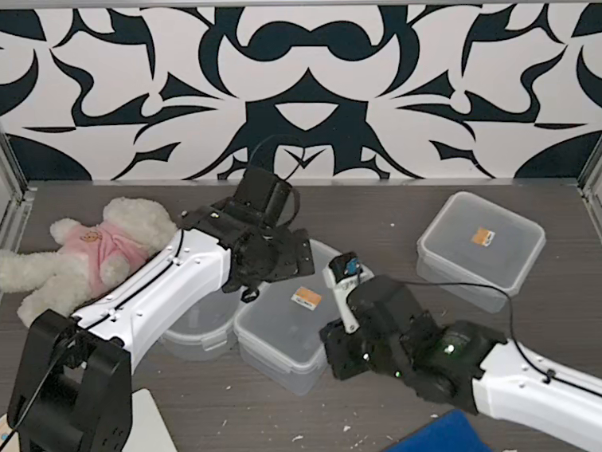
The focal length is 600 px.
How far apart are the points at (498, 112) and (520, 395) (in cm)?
74.9
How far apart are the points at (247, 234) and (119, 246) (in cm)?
43.0
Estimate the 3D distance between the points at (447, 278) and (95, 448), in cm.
69.1
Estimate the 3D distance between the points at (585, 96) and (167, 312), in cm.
93.9
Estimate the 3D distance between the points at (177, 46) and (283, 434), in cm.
66.2
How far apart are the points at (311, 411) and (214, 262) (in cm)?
39.9
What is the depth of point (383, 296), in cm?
61.5
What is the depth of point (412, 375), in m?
0.611
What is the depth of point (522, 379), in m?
0.540
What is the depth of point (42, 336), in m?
0.506
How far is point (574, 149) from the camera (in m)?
1.212
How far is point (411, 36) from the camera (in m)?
1.027
